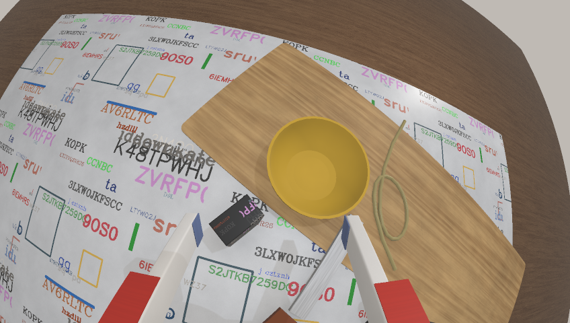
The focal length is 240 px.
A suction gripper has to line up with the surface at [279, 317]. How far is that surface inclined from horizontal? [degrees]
roughly 1°

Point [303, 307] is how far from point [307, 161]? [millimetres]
roughly 178 millimeters

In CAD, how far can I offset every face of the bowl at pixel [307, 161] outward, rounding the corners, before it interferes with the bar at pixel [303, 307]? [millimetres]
roughly 21 millimeters

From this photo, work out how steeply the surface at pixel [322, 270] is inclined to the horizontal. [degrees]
roughly 1°

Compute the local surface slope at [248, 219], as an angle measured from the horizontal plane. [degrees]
roughly 0°

